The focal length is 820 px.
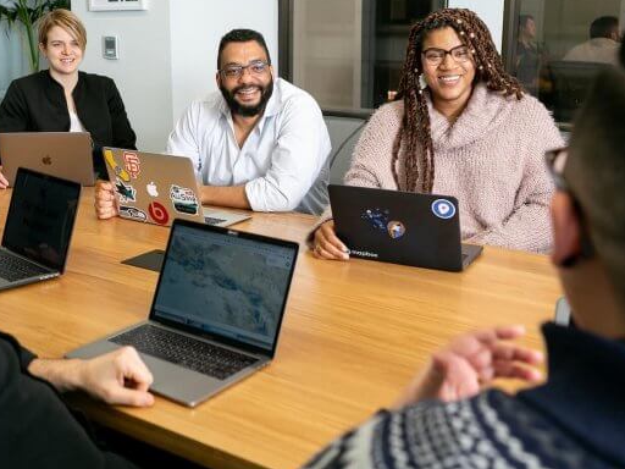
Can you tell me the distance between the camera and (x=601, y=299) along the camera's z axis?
0.69m

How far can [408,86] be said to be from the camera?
9.16 ft

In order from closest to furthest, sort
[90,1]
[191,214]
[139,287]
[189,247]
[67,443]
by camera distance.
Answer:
1. [67,443]
2. [189,247]
3. [139,287]
4. [191,214]
5. [90,1]

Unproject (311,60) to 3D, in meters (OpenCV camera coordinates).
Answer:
(0.00, -0.98, 4.63)

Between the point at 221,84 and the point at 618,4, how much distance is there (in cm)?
178

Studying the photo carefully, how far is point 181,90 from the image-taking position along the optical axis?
4.25 metres

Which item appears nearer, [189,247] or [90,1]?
[189,247]

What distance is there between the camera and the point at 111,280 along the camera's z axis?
2.00 meters

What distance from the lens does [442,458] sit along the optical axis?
2.10 ft

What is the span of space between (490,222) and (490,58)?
534 mm

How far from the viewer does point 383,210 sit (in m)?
2.07

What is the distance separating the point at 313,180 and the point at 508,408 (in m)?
2.43

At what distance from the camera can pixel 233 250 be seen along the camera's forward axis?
5.07ft

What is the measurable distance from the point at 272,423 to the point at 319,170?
1.94m

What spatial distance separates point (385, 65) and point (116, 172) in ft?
7.51

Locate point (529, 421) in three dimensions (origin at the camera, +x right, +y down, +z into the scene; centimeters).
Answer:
(16, 14, 64)

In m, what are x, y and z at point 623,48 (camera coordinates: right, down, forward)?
(0.25, -0.15, 0.68)

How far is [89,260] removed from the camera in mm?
2165

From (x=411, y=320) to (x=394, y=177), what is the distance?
1.09 m

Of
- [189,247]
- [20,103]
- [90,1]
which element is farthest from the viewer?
[90,1]

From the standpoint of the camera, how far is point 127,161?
2.48m

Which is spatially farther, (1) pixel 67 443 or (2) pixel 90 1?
(2) pixel 90 1

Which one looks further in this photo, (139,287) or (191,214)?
(191,214)
